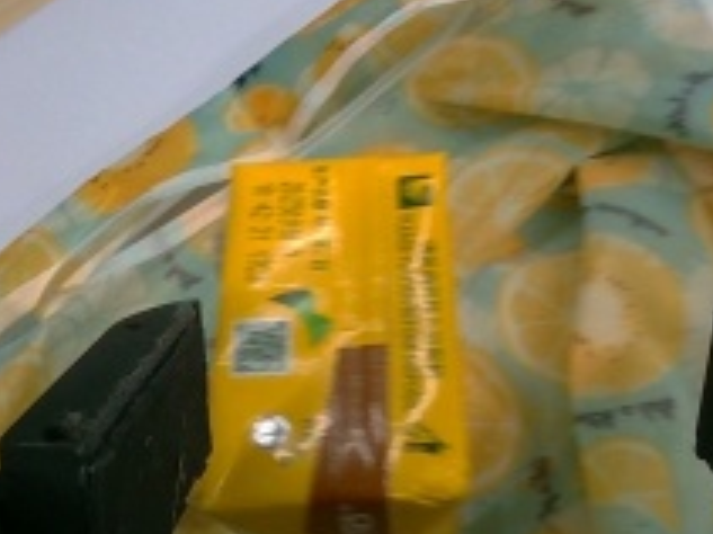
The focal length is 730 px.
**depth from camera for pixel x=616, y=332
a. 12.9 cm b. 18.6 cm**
b

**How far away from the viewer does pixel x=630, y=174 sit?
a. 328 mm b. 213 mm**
b

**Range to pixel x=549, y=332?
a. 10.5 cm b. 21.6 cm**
b

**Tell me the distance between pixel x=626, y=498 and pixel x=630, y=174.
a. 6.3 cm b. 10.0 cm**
b

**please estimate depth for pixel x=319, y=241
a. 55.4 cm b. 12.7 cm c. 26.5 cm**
b

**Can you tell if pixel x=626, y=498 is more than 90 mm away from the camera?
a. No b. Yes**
b

